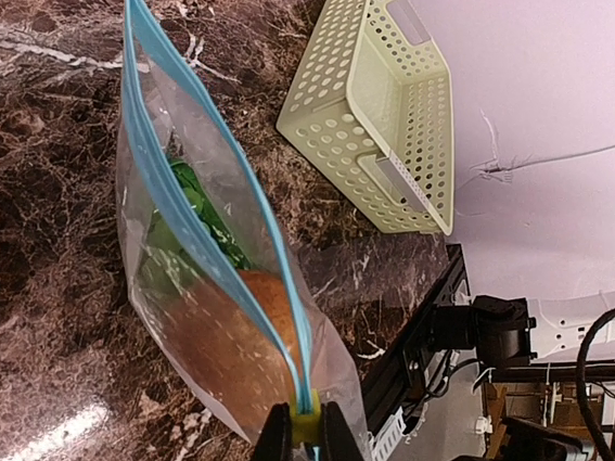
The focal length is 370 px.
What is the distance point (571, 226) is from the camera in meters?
0.54

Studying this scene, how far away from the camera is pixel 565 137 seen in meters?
0.49

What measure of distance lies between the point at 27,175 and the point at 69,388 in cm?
11.7

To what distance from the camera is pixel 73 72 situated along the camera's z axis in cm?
17.8

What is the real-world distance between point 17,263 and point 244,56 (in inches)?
9.37

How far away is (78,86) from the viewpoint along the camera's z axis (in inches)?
7.14

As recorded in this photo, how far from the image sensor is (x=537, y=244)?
1.921ft

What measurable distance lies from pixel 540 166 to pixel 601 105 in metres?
0.15

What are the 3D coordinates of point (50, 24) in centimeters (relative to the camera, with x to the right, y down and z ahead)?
(-15.7, -12.5, 16.5)

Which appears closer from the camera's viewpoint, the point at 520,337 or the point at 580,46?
the point at 520,337

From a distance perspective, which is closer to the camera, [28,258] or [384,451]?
[28,258]

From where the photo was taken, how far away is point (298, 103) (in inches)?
11.63

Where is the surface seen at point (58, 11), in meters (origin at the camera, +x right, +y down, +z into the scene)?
(-0.156, -0.137, 0.168)

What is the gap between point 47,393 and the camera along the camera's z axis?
0.491ft

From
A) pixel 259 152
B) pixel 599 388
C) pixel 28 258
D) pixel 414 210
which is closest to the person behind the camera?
pixel 28 258

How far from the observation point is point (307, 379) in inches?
3.33

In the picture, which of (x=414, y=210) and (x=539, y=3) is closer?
(x=414, y=210)

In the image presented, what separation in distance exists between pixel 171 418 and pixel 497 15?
0.67m

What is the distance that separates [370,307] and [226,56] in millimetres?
285

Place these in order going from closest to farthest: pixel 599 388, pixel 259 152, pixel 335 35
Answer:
1. pixel 259 152
2. pixel 335 35
3. pixel 599 388

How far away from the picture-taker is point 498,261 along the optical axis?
638mm

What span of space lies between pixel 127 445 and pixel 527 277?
2.243 ft

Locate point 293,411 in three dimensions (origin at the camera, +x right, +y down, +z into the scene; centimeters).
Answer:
(-0.4, 4.9, 9.3)
